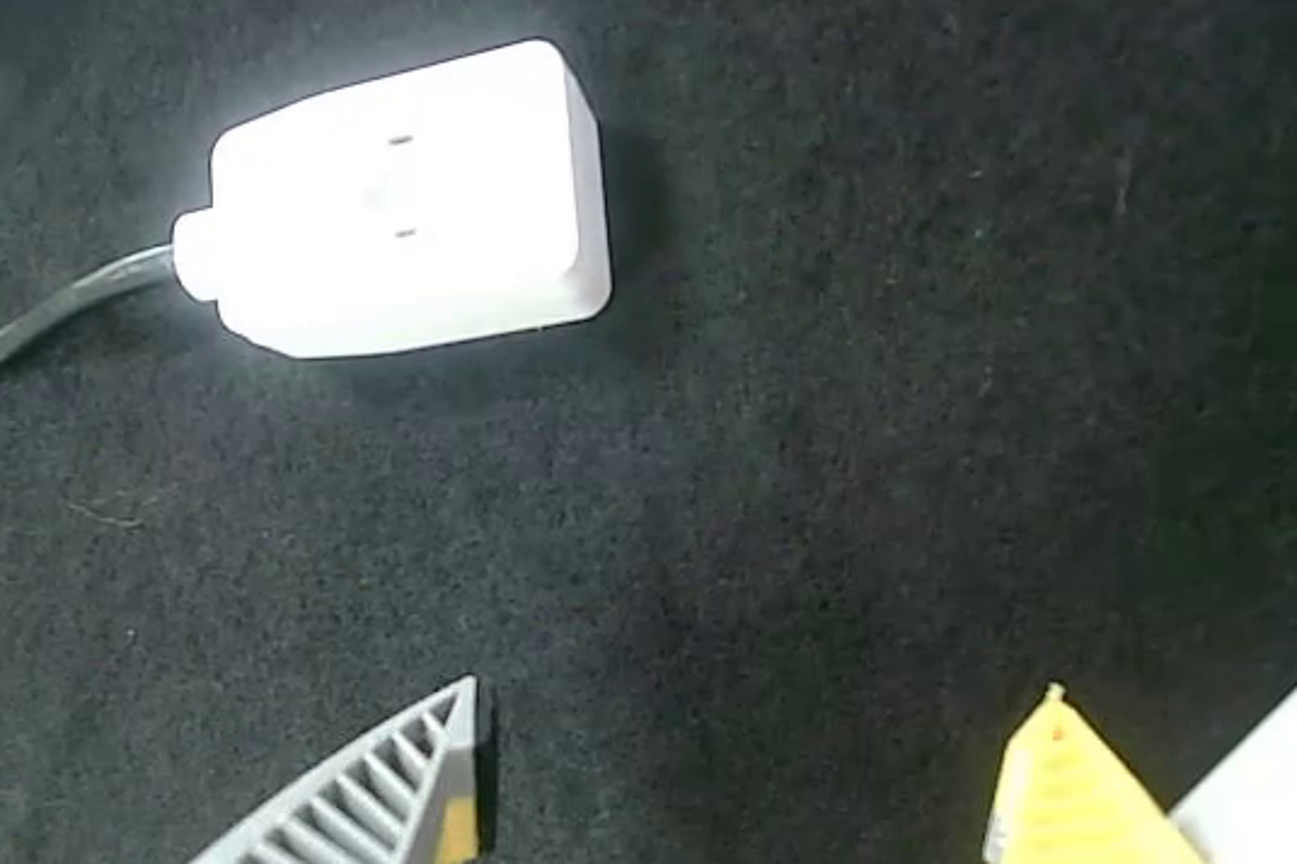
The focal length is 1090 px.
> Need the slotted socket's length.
The true length of the slotted socket, not its pixel size, is 51 millimeters.
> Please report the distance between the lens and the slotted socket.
The distance from the camera to the slotted socket comes out to 116 millimeters.
